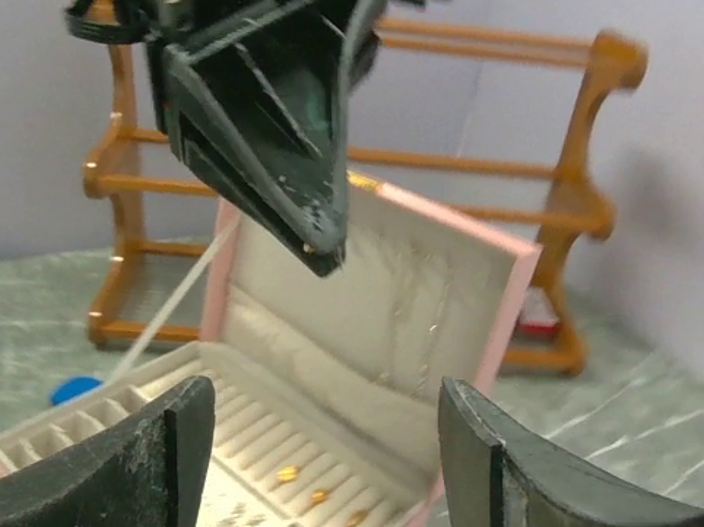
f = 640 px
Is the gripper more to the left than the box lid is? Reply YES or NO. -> YES
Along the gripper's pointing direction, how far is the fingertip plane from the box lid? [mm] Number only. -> 186
